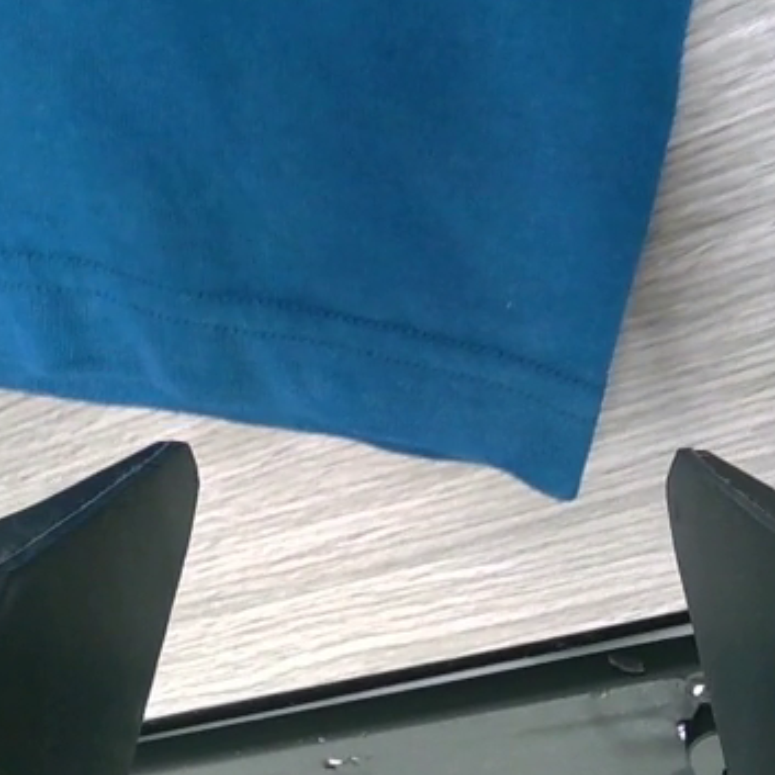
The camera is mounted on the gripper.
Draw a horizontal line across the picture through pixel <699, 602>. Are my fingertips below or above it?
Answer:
Above
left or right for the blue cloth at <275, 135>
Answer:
Left
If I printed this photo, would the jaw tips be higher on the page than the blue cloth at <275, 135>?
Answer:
No
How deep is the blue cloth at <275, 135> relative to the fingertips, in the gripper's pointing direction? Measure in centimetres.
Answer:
4.8 cm
